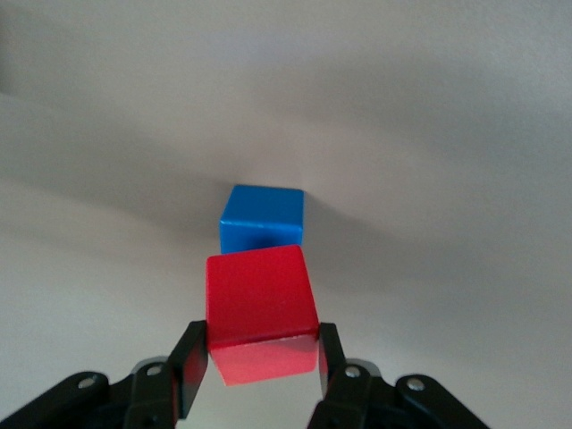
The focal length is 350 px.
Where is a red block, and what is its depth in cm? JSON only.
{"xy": [261, 307], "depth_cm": 15.7}
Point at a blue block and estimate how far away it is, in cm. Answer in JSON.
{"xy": [263, 216], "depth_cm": 21.1}
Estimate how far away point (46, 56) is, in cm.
20.2
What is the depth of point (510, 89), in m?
0.200
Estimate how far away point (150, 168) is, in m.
0.237
